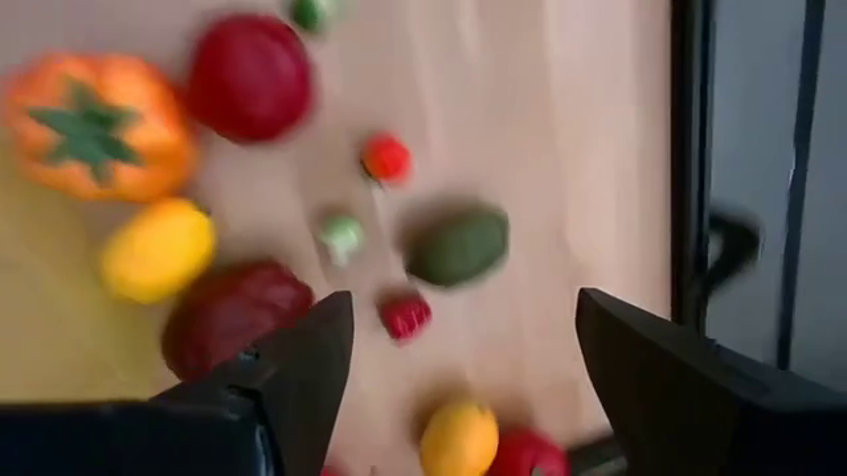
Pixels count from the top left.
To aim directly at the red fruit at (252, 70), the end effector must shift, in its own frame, up.
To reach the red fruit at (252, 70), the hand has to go left.
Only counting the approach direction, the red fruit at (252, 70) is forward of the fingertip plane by 13.0 cm.
